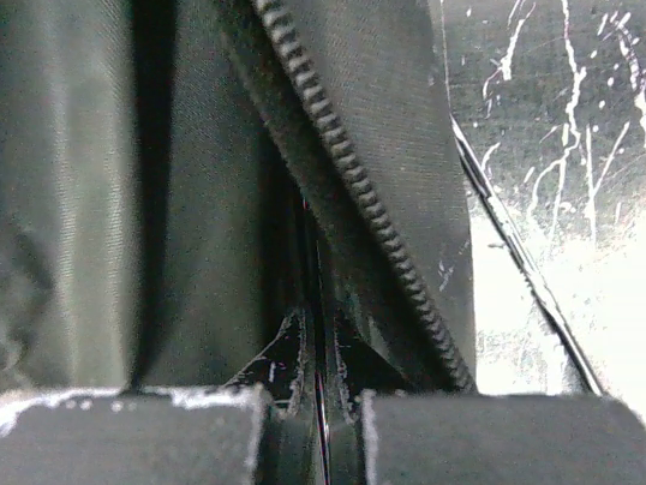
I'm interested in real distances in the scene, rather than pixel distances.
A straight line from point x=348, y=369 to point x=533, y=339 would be 17.5 centimeters long.
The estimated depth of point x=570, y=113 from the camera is 22.1 centimeters.
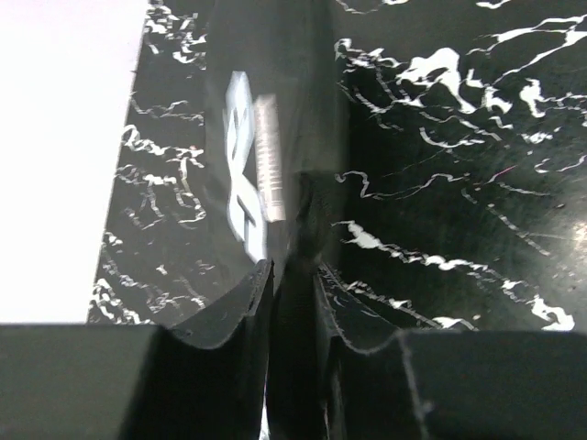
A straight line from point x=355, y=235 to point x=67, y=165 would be 34.8 centimeters long.
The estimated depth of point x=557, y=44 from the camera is 20.2 centimeters.
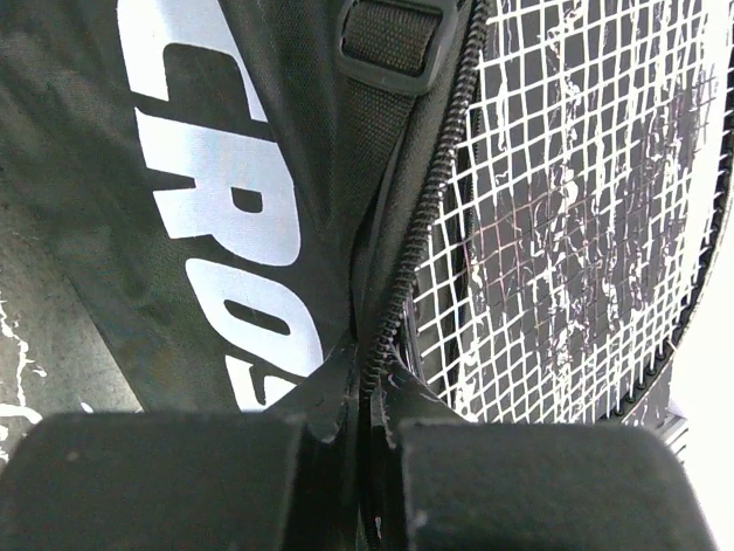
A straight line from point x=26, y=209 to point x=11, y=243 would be 1.5 centimeters long.
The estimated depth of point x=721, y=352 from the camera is 61.9 centimeters.
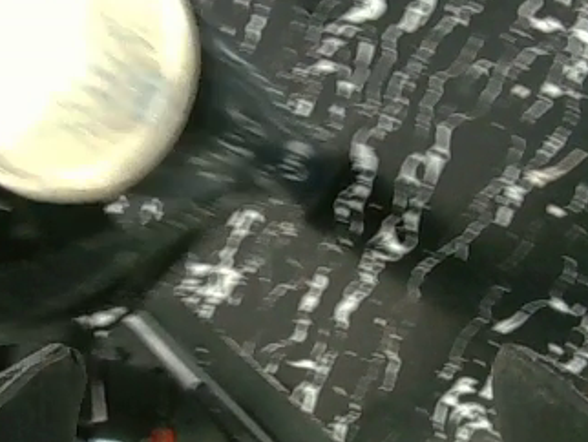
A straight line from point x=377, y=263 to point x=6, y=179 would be 35.2 centimeters long.
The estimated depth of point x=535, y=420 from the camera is 12.4 centimeters.
